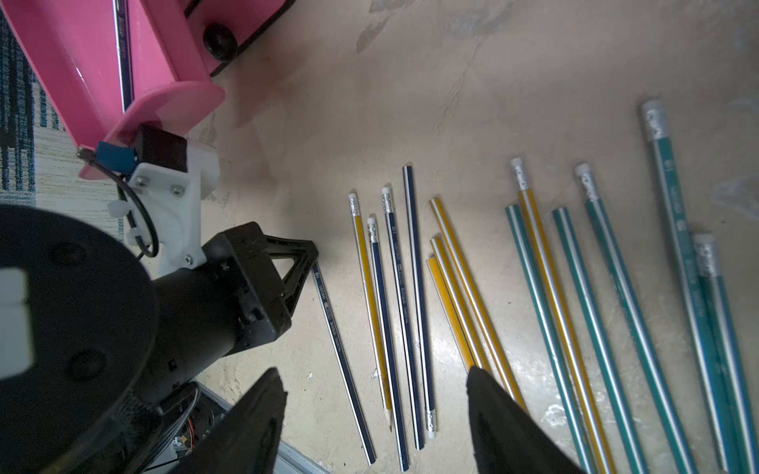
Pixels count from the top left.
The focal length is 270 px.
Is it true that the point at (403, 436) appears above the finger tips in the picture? No.
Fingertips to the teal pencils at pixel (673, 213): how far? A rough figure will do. The gap is 16 centimeters.
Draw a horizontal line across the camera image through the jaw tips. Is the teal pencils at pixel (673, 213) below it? No.
